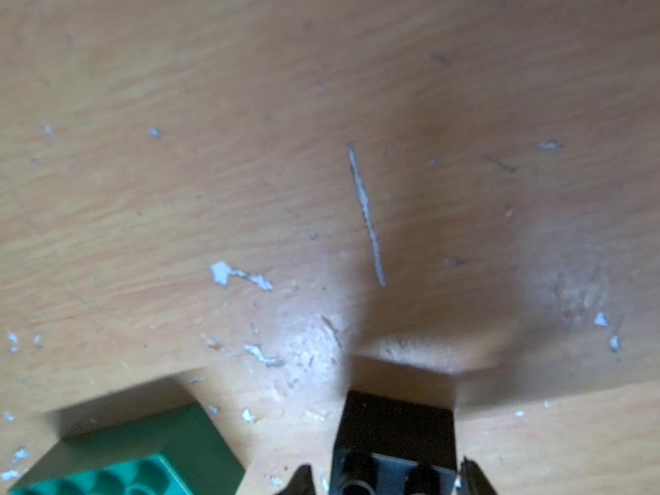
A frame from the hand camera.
[request] Measured horizontally, which side edge of the photo is a longer distance from the teal brick at (141, 478): right or left?
A) left B) right
[reply] B
[request] From the camera's viewpoint, should the teal brick at (141, 478) be moved right or left to close the sideways gap to the black brick at (391, 461)?
A) right B) left
[reply] A
